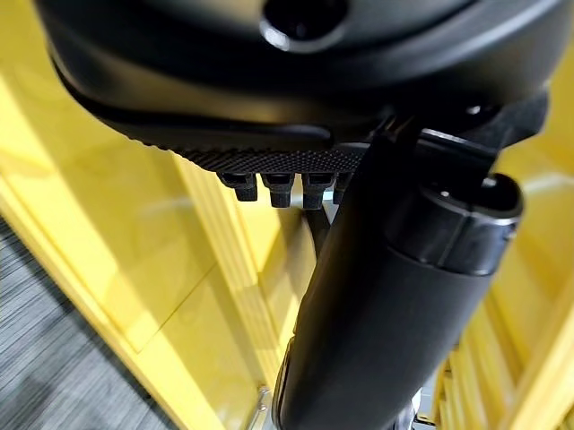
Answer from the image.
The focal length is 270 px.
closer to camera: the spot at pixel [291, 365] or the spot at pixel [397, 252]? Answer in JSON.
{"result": "spot at pixel [397, 252]"}
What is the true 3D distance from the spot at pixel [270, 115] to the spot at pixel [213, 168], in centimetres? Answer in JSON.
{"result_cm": 4.0}
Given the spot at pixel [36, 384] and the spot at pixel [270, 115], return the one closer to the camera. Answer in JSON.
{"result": "spot at pixel [270, 115]"}
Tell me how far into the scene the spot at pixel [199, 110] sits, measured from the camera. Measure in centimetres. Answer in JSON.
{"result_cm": 6.2}
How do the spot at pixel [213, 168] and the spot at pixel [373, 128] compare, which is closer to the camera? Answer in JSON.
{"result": "spot at pixel [373, 128]"}
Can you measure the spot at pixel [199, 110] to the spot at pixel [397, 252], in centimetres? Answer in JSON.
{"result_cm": 5.7}
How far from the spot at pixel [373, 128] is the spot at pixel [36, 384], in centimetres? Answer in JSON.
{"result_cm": 90.1}
